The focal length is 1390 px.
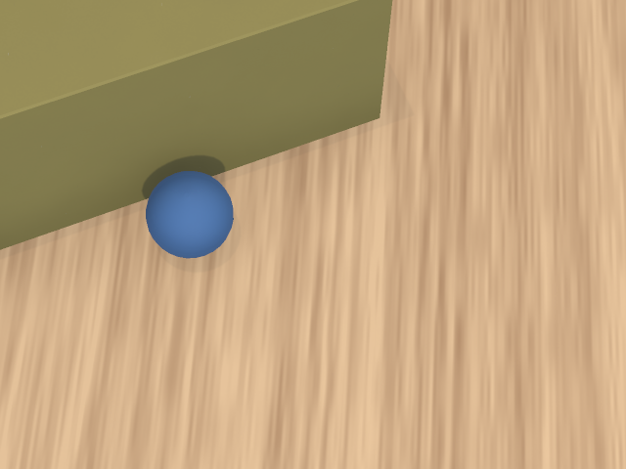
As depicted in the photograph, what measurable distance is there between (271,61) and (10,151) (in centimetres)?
10.1

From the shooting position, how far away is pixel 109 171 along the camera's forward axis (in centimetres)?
54.1

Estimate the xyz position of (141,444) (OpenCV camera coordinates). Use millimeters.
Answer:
(-66, 80, 531)

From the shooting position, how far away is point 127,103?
1.646 feet

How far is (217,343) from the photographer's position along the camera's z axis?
1.798 feet

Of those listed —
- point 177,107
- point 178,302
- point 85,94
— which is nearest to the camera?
point 85,94

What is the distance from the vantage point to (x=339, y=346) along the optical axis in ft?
1.798

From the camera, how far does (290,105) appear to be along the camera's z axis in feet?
1.803

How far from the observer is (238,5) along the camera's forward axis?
498mm

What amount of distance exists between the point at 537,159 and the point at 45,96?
0.701ft

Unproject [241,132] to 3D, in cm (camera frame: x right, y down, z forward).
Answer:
(-2.9, -4.1, 55.4)

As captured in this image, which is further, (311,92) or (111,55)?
(311,92)

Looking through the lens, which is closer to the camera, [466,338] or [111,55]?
[111,55]

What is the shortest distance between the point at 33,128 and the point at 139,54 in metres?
0.046

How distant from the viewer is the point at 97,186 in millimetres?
547

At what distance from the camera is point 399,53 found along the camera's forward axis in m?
0.605

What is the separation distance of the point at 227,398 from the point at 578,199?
0.549 feet
